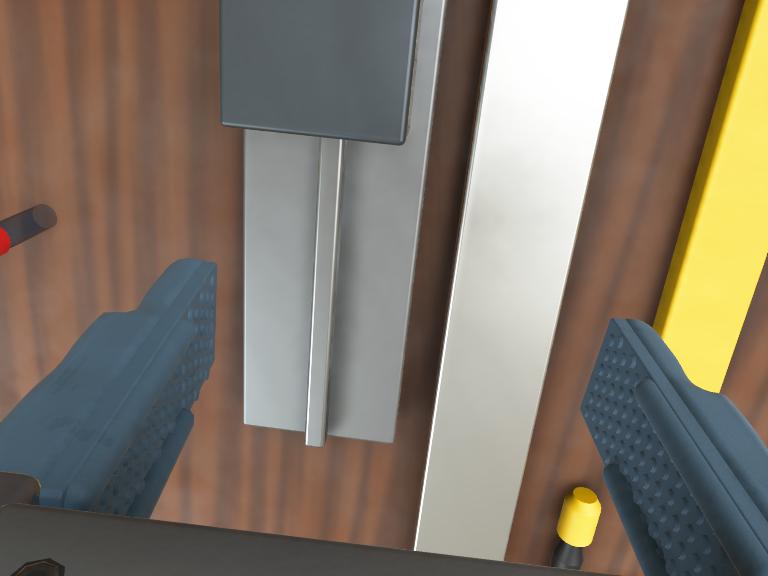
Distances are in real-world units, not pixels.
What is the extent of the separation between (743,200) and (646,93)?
58 millimetres

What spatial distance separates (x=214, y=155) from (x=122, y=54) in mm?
55

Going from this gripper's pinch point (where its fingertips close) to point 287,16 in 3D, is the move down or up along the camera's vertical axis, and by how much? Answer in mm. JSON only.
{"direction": "up", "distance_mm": 93}

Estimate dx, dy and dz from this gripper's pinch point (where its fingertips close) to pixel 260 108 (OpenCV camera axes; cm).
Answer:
(-4.5, -6.9, 4.0)

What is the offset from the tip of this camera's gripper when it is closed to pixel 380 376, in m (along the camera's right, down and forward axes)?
(-0.008, 0.029, 0.134)

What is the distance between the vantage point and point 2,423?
87 millimetres

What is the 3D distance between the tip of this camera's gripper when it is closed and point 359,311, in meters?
0.123

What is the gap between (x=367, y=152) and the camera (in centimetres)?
24.7

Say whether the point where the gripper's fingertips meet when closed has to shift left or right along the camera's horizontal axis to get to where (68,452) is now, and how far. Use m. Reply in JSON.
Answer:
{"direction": "left", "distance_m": 0.049}

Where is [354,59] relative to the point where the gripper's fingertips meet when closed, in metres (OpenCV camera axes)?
(-0.015, -0.081, 0.032)

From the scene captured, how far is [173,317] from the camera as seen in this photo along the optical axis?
0.119m

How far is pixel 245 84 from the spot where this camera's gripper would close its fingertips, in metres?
0.098

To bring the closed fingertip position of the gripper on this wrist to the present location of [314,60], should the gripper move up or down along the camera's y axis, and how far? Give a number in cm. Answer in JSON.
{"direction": "up", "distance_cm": 8.1}

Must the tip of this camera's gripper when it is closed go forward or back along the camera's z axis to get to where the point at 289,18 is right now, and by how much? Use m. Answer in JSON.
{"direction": "forward", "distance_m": 0.029}

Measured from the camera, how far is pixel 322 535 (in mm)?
355

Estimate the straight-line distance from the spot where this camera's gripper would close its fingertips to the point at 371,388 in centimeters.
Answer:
14.1

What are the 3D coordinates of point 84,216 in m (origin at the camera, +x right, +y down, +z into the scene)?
(-0.142, -0.034, 0.291)

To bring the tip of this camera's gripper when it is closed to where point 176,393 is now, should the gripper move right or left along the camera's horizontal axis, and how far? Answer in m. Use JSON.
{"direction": "left", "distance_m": 0.047}

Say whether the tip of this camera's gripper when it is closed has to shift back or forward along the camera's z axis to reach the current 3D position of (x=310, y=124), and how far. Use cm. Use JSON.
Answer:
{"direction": "forward", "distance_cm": 4.0}

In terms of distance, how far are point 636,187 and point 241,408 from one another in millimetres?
221
